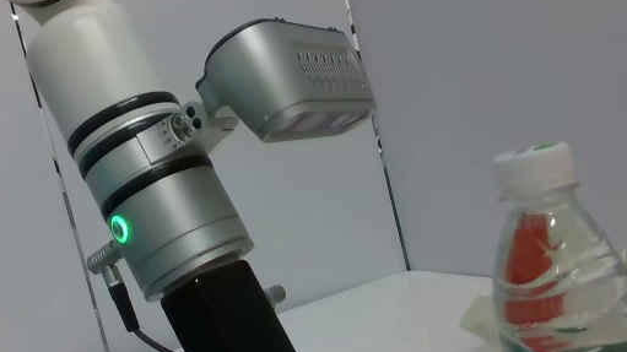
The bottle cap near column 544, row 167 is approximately 1.9 cm in width.
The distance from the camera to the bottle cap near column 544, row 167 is 30.7 cm.
